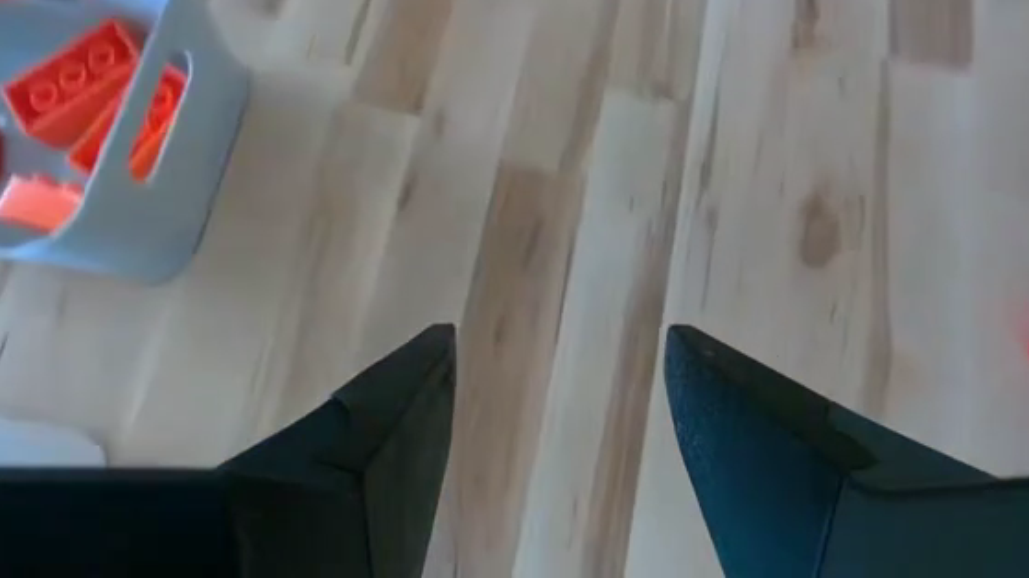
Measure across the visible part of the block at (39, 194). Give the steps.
Actual size ~ 2.4 cm
Edge pixels: (31, 228), (44, 176)
Size in pixels = sqrt((44 - 31)**2 + (228 - 176)**2) = 54 px
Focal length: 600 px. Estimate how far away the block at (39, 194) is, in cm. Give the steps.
Depth = focal length * actual size / size in pixels = 600 * 2.4 / 54 = 26.7 cm
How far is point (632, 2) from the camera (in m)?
0.31
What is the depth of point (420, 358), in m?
0.09
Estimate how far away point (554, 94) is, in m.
0.30
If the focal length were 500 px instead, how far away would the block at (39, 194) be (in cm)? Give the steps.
Depth = focal length * actual size / size in pixels = 500 * 2.4 / 54 = 22.2 cm
